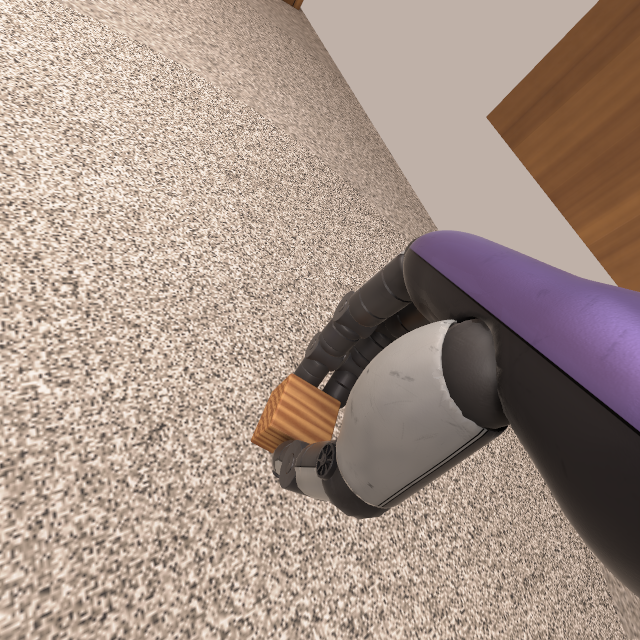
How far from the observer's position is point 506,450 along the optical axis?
117.7 centimetres

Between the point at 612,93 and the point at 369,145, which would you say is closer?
the point at 369,145

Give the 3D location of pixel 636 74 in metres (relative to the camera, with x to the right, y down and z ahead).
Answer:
(2.944, -2.283, 3.374)

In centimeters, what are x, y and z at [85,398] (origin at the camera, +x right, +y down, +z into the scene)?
(-38.9, 13.0, 60.2)

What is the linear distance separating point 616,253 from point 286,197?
385.5cm

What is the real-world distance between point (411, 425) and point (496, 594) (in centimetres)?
103.2

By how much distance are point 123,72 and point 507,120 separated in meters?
4.50

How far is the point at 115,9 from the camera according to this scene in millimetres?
1225

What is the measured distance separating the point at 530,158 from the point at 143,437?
4.82 meters

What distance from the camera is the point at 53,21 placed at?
102.6 centimetres

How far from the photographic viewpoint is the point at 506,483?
3.582 feet

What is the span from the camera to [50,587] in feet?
1.55

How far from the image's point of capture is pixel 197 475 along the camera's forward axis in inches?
25.05

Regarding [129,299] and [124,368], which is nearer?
[124,368]

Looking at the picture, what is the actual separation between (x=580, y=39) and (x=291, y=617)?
5.26 metres

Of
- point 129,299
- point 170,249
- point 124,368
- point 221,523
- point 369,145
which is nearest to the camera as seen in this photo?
point 221,523

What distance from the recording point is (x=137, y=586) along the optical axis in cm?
52.0

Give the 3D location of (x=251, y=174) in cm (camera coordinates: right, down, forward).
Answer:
(-22.2, -47.1, 117.5)

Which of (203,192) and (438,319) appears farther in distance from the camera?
(203,192)

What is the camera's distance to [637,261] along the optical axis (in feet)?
11.37

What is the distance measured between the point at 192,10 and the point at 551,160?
3.90 m

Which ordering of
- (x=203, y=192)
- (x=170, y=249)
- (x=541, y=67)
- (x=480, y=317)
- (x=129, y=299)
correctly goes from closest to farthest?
(x=480, y=317)
(x=129, y=299)
(x=170, y=249)
(x=203, y=192)
(x=541, y=67)

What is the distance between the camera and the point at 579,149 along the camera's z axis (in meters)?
3.74
